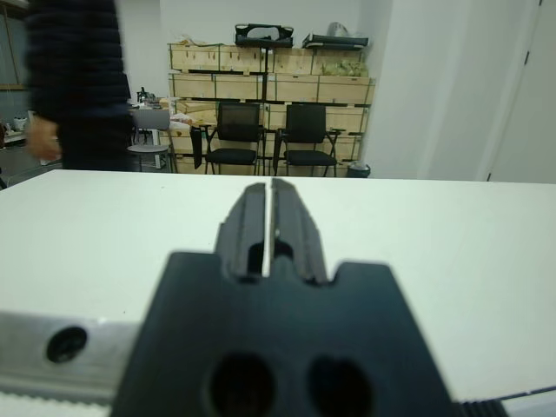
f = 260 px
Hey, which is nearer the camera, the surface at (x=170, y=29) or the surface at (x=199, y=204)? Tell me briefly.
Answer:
Closer: the surface at (x=199, y=204)
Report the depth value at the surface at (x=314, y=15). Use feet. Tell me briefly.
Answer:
About 8.0 ft.
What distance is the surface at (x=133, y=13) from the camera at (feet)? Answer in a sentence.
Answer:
That's 10.2 ft.
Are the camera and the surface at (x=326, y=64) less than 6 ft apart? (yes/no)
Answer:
No.
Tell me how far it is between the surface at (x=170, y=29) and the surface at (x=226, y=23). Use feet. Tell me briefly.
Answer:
~1.9 ft
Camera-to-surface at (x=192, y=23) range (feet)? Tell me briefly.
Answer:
Close to 8.4 ft.
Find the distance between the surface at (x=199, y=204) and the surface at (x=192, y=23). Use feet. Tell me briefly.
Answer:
Around 9.4 ft.
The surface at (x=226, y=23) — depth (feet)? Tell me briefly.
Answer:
Somewhere near 8.3 ft.
